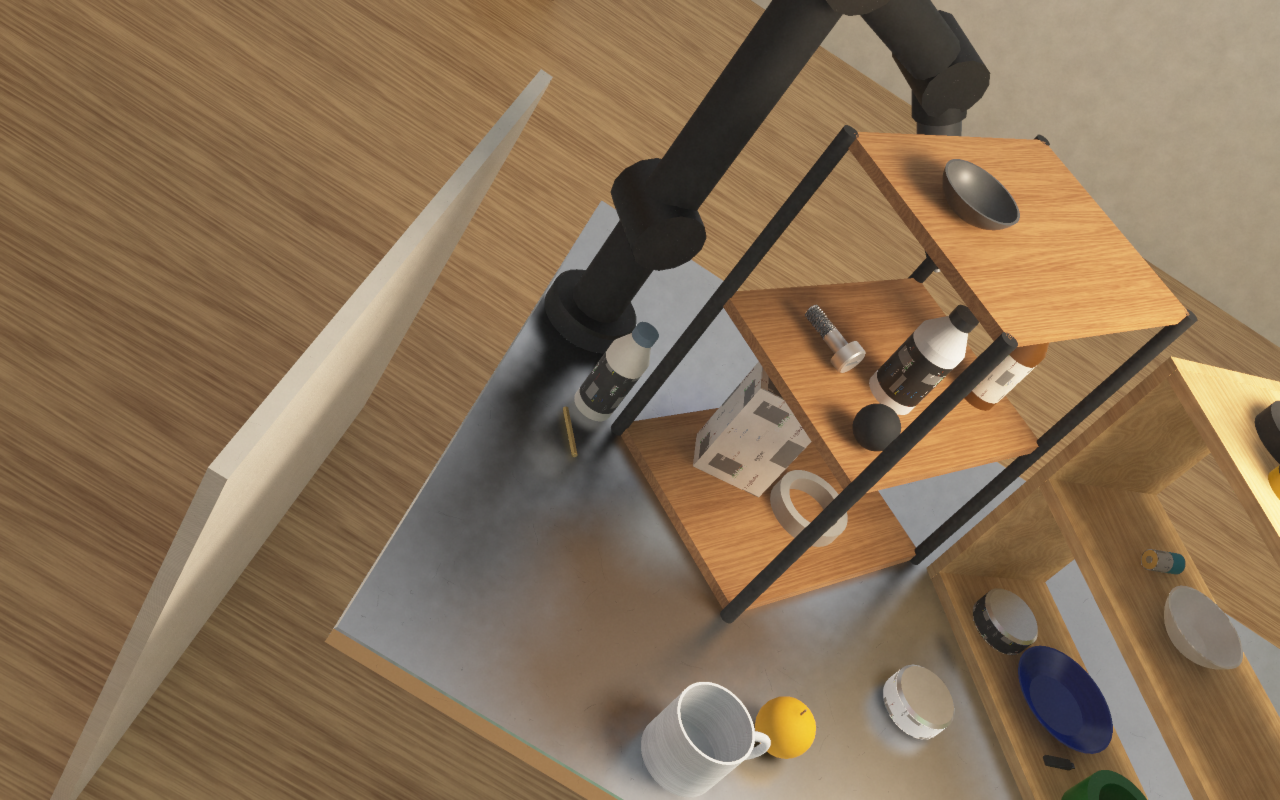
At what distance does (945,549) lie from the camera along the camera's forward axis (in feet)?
6.069

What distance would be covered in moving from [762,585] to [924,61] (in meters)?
0.669

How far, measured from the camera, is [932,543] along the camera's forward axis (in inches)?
69.47

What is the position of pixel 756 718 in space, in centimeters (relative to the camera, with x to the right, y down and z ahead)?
(12.7, 34.7, 145.5)

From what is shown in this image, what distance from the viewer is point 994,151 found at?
149.9cm

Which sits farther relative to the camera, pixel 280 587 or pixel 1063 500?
pixel 280 587

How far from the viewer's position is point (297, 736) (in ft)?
6.275

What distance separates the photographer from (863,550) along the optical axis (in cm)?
173.7

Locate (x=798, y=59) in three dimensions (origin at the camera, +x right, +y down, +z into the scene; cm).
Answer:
(17.3, -37.2, 145.9)

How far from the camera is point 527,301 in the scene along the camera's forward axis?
109.20 inches

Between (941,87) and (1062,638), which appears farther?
(1062,638)

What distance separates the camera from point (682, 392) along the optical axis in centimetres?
178.2

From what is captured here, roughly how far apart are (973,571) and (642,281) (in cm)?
59.8

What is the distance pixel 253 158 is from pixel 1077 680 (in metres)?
1.809

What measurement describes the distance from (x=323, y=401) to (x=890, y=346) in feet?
2.241

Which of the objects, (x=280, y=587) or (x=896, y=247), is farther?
(x=896, y=247)

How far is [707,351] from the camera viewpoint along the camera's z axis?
1.866 metres
